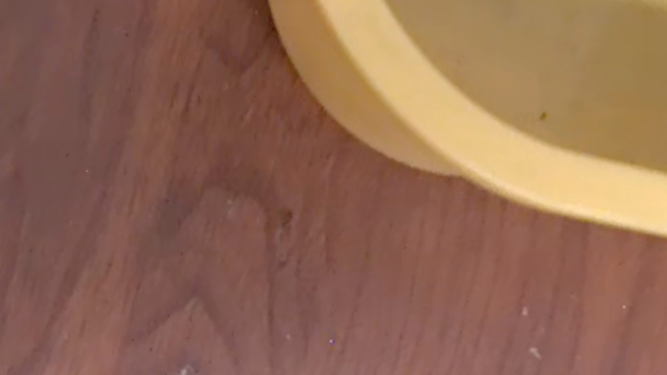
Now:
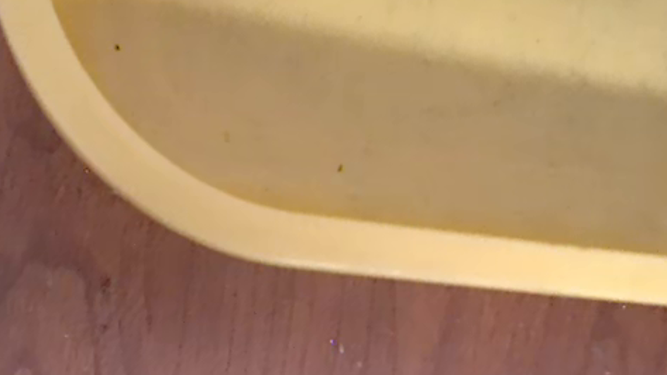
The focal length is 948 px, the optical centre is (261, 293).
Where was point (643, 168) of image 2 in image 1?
out of view
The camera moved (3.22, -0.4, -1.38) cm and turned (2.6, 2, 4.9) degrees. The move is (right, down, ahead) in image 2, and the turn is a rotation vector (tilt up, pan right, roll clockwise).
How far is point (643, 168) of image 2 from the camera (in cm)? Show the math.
Match in image 1: out of view, so can't triangulate
Depth by eye: about 24.1 cm
